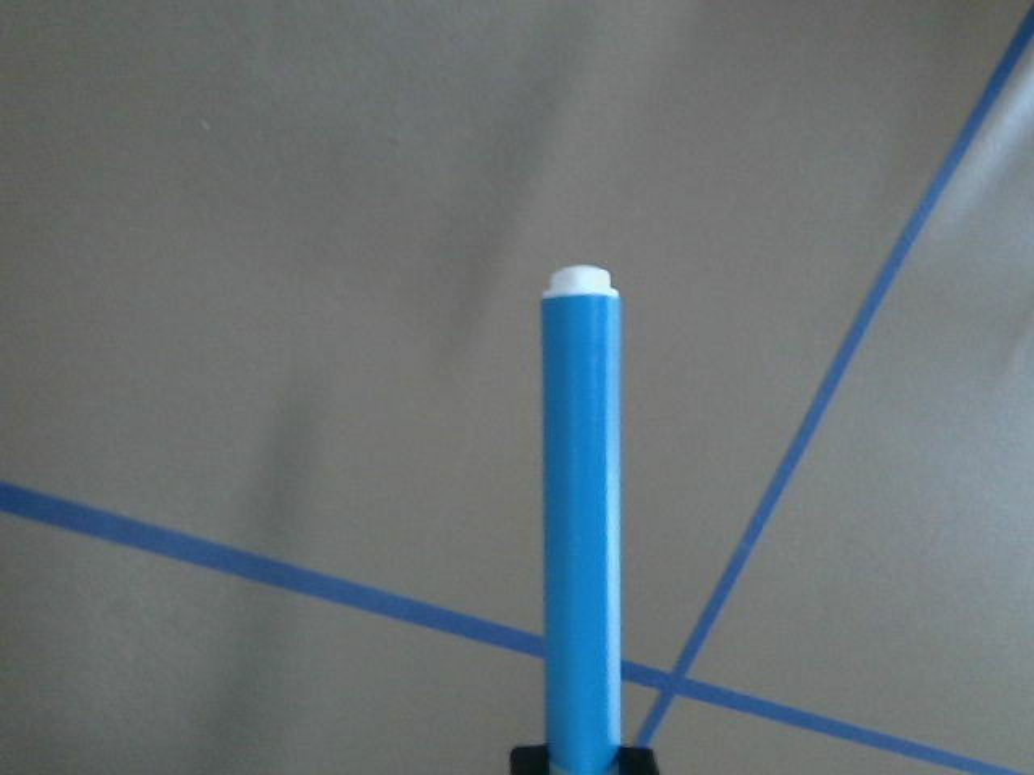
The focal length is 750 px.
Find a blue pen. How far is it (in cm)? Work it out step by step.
Position in the image: (579, 302)
Endpoints: (545, 520), (619, 520)
Apparent size = 619 - 545 = 74 px
Real size: about 1.4 cm
Depth = focal length * real size / apparent size = 750 * 1.4 / 74 = 14.2 cm
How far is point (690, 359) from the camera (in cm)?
33.6
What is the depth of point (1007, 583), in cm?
46.5
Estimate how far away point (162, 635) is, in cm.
26.8
